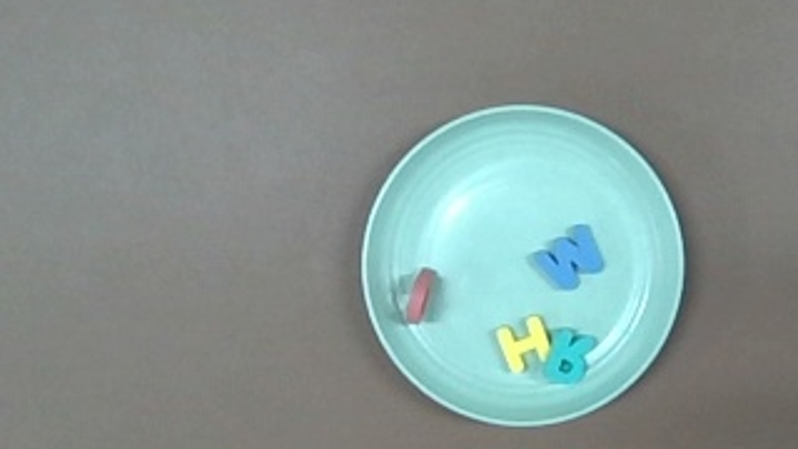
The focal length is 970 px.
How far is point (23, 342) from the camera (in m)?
0.625
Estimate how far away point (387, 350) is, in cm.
60.4
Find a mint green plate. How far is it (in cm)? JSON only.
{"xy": [497, 185], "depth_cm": 61.1}
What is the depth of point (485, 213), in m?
0.614
